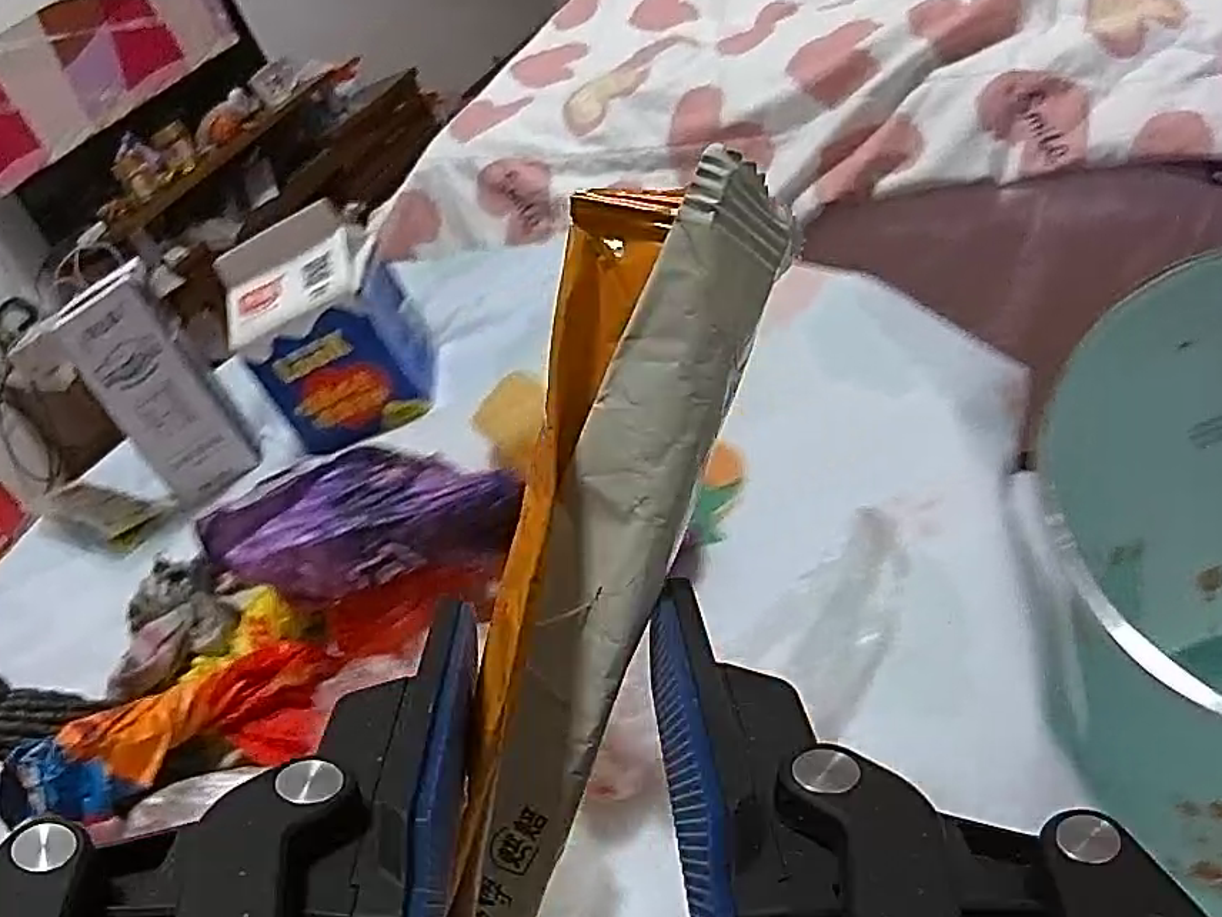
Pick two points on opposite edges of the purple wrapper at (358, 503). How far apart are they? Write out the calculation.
True size ≈ 4.4 cm
Edges: (344, 451), (381, 582)
Size in the image = √((381 - 344)² + (582 - 451)²) = 136 px
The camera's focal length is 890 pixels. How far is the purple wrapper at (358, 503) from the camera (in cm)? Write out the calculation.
Depth = focal length · true size / size in the image = 890 · 4.4 / 136 = 28.8 cm
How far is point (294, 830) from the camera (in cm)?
7.0
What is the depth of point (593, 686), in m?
0.11
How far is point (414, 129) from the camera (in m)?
2.59
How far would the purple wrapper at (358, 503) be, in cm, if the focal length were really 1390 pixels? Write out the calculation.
Depth = focal length · true size / size in the image = 1390 · 4.4 / 136 = 45.0 cm
